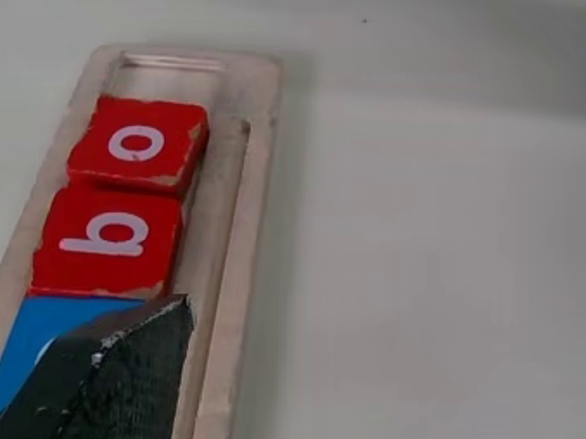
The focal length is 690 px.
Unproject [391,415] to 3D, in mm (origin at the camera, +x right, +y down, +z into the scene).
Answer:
(22, 44, 149)

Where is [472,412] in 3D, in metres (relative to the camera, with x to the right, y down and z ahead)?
(0.041, 0.044, 0.150)

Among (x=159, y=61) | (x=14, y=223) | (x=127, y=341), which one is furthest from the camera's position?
(x=159, y=61)

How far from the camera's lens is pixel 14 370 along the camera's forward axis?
0.484 ft

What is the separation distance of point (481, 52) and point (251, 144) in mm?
91

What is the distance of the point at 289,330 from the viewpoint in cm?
16.1

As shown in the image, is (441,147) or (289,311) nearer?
(289,311)

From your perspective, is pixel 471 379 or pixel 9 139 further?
pixel 9 139

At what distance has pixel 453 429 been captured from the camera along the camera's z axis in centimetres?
14.7

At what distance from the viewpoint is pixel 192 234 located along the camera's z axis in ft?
0.57

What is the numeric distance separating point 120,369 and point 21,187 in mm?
123

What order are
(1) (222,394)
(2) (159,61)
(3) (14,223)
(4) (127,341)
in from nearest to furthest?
(4) (127,341)
(1) (222,394)
(3) (14,223)
(2) (159,61)

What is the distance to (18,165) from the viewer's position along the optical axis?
0.19m

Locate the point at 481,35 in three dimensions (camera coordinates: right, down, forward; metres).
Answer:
(0.065, -0.064, 0.236)

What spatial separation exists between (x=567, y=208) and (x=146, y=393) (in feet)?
0.47

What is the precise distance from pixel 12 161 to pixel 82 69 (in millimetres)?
39

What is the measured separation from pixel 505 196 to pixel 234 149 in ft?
0.25

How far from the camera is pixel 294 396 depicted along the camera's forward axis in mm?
150

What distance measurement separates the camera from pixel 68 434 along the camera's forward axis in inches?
2.55

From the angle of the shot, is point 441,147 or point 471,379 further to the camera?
point 441,147

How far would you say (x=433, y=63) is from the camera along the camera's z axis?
0.739 feet

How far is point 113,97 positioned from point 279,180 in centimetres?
5.3

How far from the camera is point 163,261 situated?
166 millimetres
